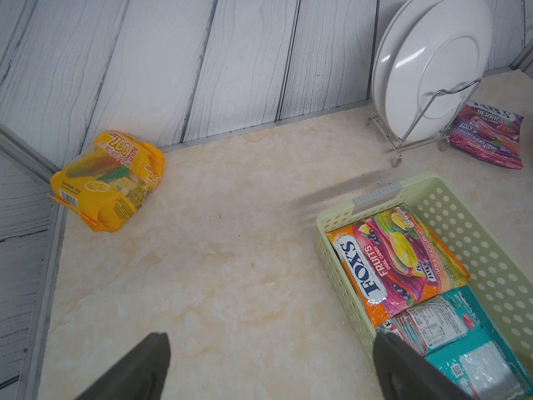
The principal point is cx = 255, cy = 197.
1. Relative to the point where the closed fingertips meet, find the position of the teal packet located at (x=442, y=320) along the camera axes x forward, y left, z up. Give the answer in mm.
[198, -233, -82]
